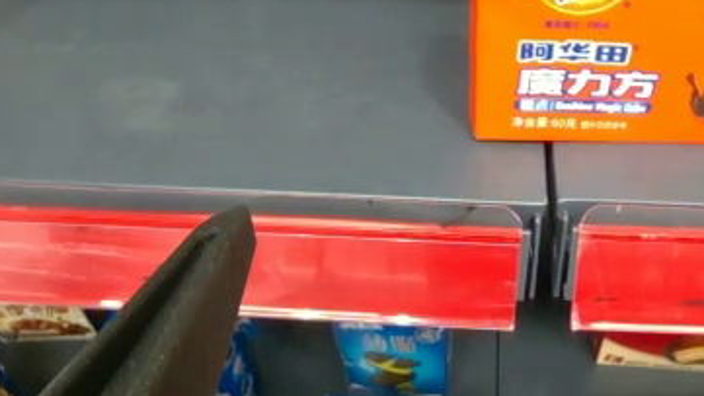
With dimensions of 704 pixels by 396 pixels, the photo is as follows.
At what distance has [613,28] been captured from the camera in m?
0.206

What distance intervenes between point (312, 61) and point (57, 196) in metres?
0.118

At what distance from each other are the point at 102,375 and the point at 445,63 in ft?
0.754

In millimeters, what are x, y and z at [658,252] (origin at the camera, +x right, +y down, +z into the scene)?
(108, 19, 210)

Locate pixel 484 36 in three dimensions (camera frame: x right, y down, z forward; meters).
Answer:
(0.046, -0.055, 0.217)

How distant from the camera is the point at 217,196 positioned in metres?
0.247

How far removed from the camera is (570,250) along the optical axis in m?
0.221

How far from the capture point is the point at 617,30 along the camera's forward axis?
207mm

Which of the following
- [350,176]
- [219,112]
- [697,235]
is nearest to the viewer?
[697,235]

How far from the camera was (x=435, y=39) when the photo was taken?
30.1 cm

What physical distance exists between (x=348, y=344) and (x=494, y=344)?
16.3 centimetres

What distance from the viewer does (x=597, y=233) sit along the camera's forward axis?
0.699ft

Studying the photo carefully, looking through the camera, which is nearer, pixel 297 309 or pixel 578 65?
pixel 578 65

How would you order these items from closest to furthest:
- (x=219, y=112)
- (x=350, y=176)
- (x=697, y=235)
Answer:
(x=697, y=235) < (x=350, y=176) < (x=219, y=112)

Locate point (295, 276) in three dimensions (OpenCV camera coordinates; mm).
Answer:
(-20, 30, 245)

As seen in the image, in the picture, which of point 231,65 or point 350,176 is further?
point 231,65

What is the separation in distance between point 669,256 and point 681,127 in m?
0.053

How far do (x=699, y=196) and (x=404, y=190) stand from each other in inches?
4.25

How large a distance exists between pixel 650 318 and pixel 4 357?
0.662 m

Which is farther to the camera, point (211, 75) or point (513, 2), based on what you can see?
point (211, 75)

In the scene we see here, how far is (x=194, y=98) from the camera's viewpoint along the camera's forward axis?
11.35 inches

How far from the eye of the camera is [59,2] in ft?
1.176

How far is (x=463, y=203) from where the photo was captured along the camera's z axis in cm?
22.8
